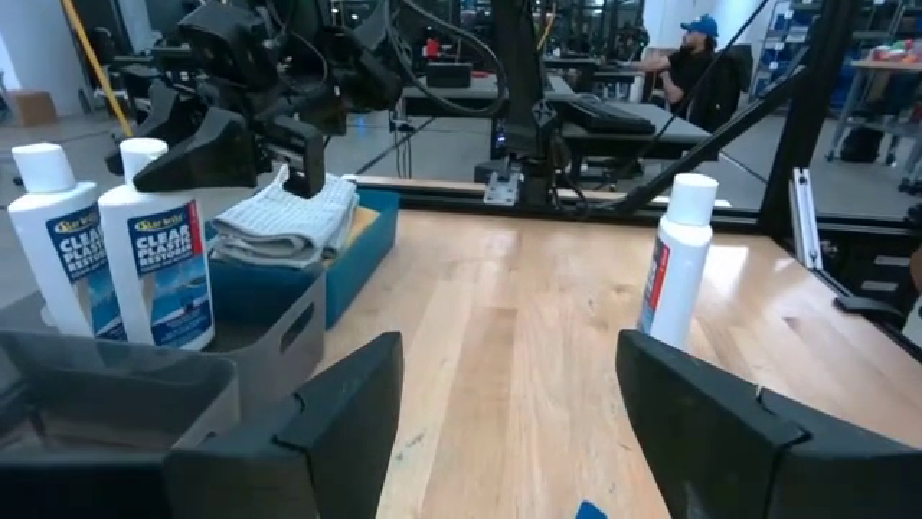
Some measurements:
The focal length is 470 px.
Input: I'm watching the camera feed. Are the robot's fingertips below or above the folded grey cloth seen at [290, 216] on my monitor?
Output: The robot's fingertips appear below the folded grey cloth seen at [290, 216] in the image.
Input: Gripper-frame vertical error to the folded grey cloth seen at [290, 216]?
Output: The gripper should go 2.6 inches down.
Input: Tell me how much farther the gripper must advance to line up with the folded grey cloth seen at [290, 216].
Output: About 15.1 inches, forward only.
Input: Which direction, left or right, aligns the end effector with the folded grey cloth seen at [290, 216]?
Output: Left!
